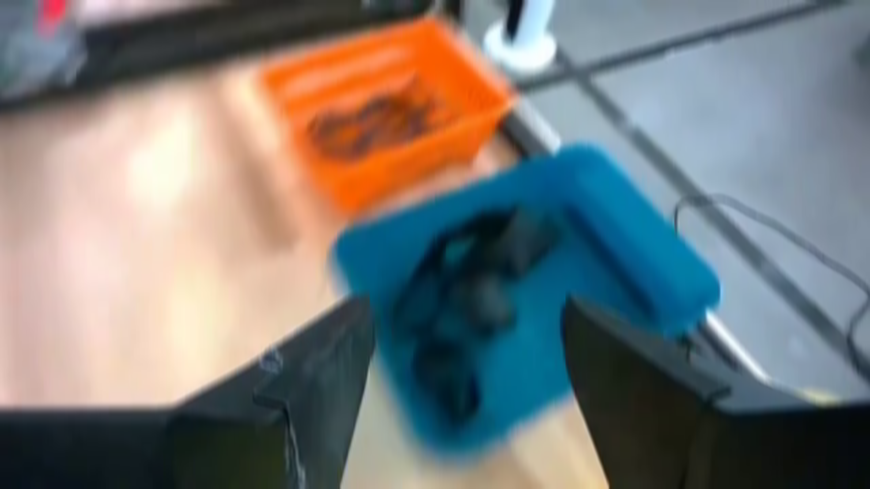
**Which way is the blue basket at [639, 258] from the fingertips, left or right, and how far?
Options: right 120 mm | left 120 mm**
right 120 mm

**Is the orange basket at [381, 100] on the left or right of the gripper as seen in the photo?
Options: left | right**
left

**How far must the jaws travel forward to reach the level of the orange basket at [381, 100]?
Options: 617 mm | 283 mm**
283 mm

